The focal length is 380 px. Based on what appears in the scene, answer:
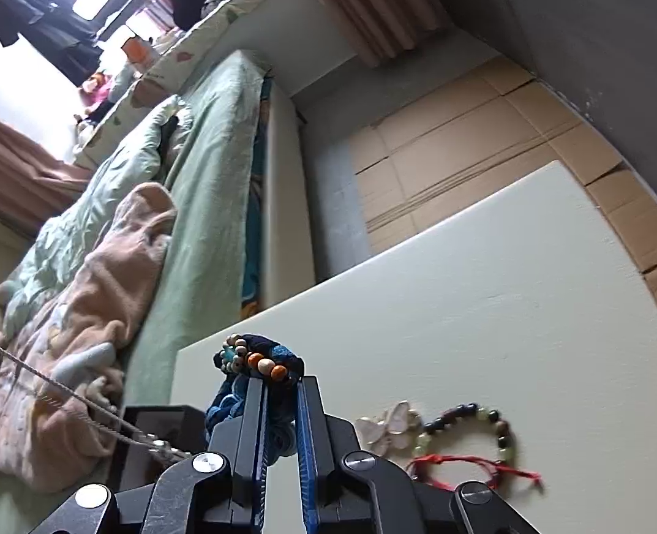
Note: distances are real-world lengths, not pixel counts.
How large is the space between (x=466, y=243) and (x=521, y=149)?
2.466 feet

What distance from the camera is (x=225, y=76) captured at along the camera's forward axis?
1147 millimetres

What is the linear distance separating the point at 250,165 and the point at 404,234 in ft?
1.381

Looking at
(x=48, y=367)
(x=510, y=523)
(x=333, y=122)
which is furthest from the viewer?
(x=333, y=122)

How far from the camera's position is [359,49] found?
136.5cm

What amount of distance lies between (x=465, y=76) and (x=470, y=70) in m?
0.037

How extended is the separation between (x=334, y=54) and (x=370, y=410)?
1656mm

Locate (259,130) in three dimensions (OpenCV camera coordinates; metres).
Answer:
(-0.195, -0.412, 1.066)

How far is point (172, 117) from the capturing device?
36.39 inches

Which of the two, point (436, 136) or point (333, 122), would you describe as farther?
point (333, 122)

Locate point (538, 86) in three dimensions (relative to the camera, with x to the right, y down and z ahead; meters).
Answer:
(0.643, -0.543, 0.910)

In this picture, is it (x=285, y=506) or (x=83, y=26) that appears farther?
(x=83, y=26)

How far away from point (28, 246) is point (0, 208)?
35.0 centimetres

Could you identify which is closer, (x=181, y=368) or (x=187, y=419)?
(x=187, y=419)

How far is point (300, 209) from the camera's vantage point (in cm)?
100.5

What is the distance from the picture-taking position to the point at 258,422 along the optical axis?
0.308ft

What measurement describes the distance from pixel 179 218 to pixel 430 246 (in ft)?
1.625

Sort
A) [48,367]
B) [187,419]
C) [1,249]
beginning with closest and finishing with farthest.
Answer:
[187,419] < [48,367] < [1,249]

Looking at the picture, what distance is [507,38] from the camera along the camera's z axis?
3.088 feet

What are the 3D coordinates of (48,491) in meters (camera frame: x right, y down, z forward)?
(-0.441, 0.360, 0.400)

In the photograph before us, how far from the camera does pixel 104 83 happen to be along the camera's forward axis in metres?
2.032

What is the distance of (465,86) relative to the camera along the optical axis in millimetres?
1105

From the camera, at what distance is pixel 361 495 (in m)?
0.073
